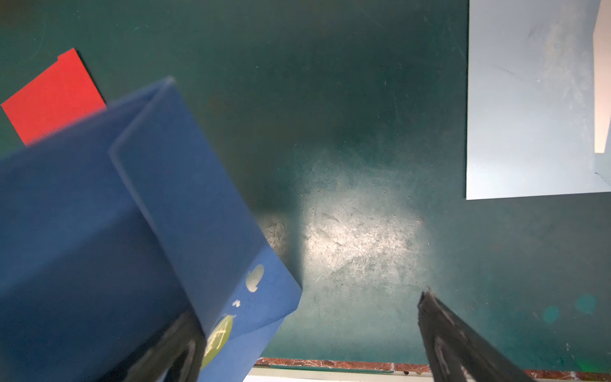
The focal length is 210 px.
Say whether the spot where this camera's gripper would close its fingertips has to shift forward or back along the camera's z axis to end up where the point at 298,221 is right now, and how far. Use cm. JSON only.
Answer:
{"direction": "forward", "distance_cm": 11.4}

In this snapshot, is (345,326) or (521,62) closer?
(521,62)

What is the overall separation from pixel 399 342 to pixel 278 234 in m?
0.161

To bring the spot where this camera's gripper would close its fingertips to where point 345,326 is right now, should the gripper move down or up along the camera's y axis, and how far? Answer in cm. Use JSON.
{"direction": "down", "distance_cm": 8.5}

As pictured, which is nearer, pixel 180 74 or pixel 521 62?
pixel 521 62

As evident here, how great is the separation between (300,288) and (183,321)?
0.498ft

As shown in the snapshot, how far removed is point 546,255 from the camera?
18.7 cm

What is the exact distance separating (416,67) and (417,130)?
0.155 ft

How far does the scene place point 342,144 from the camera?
191 mm

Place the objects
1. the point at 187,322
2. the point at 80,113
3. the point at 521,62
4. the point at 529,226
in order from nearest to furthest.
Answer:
the point at 187,322 → the point at 521,62 → the point at 529,226 → the point at 80,113

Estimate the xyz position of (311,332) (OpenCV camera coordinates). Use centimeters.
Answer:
(0.1, 14.5, 23.1)

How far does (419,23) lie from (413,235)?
0.164 metres

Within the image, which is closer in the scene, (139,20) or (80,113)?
(139,20)

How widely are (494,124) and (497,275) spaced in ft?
0.415

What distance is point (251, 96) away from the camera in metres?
0.194

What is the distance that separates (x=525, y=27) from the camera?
15.8cm

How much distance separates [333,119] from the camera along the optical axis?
0.618 feet

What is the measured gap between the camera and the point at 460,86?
172 mm

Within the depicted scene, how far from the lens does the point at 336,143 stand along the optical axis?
192mm

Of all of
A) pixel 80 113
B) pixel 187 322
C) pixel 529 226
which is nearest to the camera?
pixel 187 322

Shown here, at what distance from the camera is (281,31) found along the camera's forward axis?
181 mm

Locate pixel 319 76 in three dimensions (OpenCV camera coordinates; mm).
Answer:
(8, -89, 184)

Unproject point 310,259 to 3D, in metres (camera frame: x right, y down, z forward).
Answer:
(0.000, 0.067, 0.215)

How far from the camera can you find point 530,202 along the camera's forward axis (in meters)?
0.181

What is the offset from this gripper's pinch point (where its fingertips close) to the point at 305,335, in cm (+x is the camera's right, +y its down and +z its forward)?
(-0.6, 9.9, 13.7)

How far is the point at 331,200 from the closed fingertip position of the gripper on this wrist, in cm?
11.5

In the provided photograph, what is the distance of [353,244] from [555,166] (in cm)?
17.3
